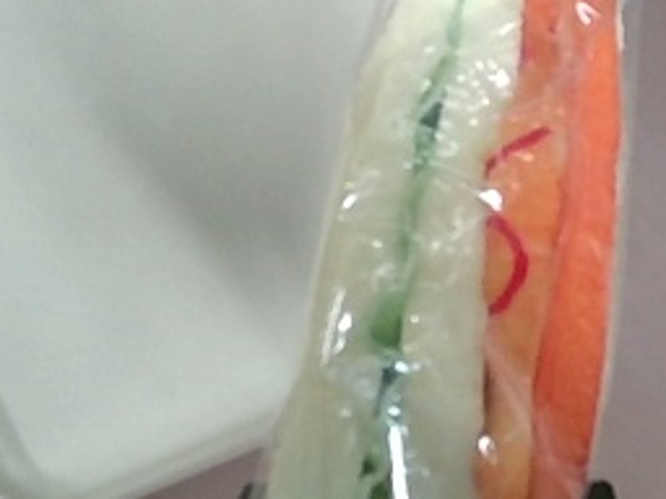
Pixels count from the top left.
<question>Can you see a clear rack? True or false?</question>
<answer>False.</answer>
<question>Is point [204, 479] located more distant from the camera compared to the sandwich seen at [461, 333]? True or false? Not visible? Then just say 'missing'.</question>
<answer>True.</answer>
